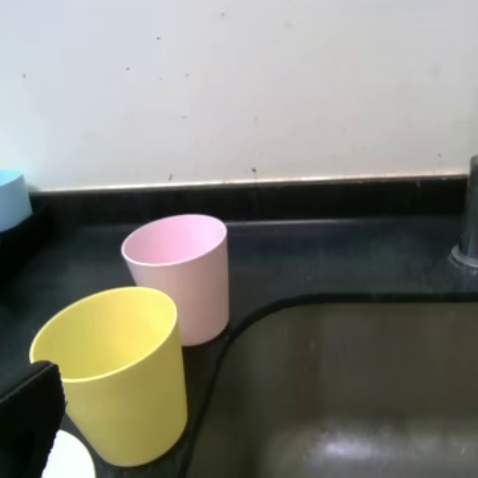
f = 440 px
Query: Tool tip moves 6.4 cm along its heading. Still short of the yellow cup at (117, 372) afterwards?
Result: yes
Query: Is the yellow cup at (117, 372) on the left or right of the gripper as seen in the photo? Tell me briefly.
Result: Easy: left.
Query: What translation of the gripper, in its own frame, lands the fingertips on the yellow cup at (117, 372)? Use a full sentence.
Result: The gripper should go 7.6 cm left, 7.6 cm down and 8.2 cm forward.
